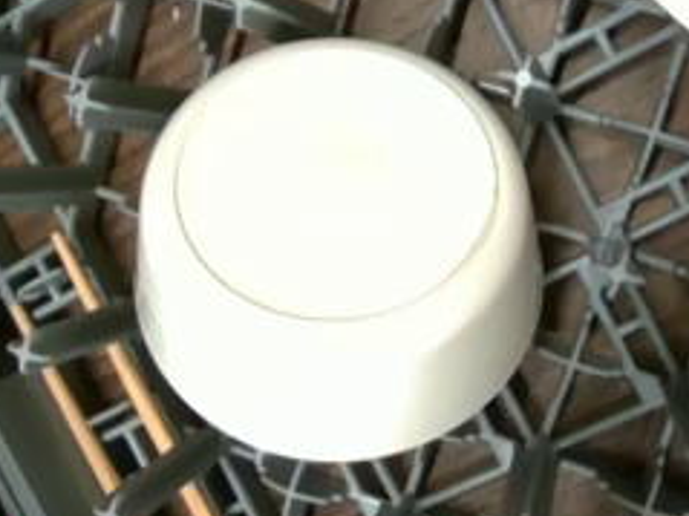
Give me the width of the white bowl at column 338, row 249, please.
Measured across, the white bowl at column 338, row 249 comes to 9.8 cm.
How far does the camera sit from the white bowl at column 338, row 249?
The camera is separated from the white bowl at column 338, row 249 by 22.5 cm.
